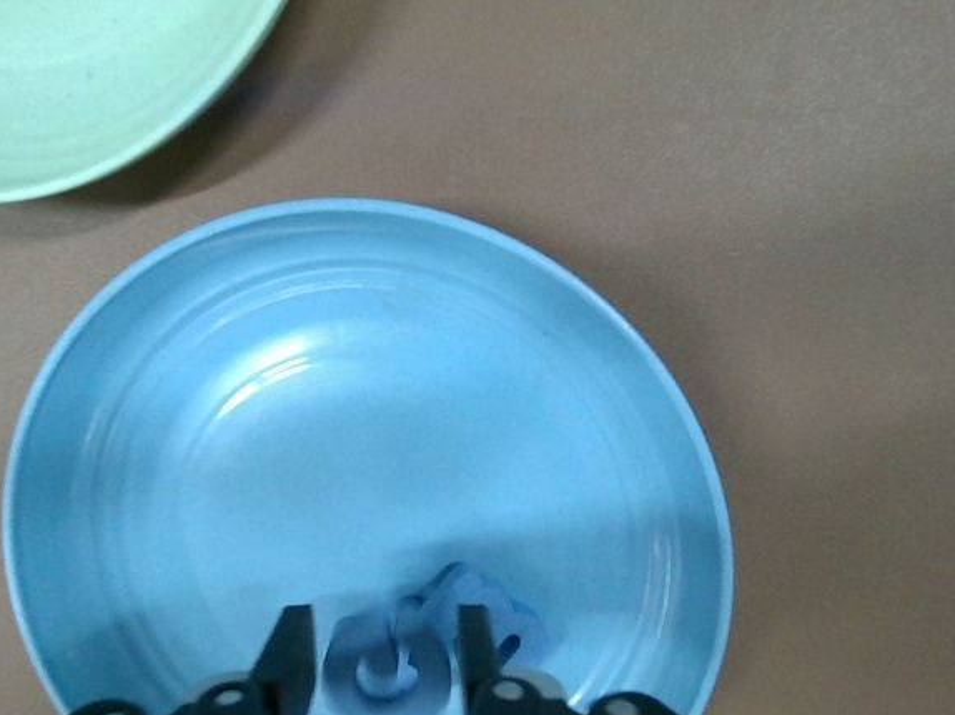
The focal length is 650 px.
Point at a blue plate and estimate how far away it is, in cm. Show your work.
Location: (365, 333)
Edges: (4, 498), (724, 498)
Apparent size = 724 − 4 = 720 px
Real size ≈ 19.3 cm
Distance = focal length × real size ÷ apparent size = 650 × 19.3 ÷ 720 = 17.4 cm
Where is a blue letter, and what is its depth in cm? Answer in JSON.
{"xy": [381, 674], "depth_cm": 16.5}
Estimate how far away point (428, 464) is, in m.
0.185
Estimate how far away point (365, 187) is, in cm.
18.1
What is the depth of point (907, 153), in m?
0.164
